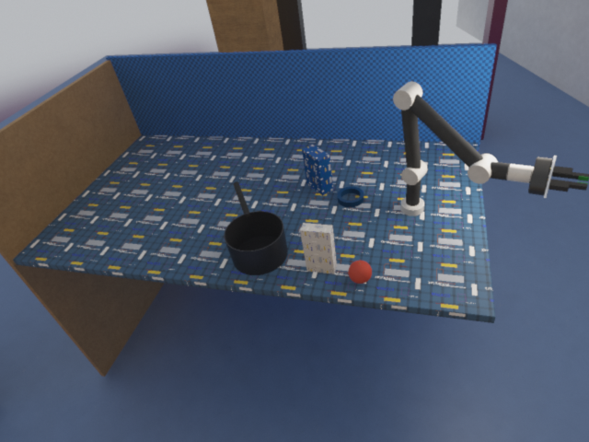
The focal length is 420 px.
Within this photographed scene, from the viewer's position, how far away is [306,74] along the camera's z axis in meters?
1.83

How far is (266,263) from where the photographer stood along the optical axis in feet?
4.51

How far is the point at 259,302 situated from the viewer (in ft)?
7.87

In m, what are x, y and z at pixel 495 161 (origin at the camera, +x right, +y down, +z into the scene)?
(0.589, -0.174, 1.218)

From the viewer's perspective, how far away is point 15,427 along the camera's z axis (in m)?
2.03

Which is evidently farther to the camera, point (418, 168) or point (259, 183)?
point (259, 183)

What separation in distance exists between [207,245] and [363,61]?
974 mm

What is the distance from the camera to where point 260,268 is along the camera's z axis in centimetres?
138.0

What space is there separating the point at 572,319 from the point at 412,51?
152.1 centimetres

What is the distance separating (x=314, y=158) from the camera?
1599mm

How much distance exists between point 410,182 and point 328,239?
390 mm

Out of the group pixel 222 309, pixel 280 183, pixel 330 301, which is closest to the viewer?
pixel 330 301

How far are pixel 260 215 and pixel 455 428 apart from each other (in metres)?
1.21

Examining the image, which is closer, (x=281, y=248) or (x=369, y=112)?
(x=281, y=248)

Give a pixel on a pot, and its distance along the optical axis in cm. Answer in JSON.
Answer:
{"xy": [254, 238], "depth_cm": 153.9}

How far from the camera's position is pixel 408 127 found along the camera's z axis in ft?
4.34

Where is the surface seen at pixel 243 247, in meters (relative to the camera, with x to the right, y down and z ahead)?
(-0.182, 0.094, 1.510)

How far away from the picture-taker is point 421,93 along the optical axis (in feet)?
4.20

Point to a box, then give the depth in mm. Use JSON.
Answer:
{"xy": [317, 169], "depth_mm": 1615}
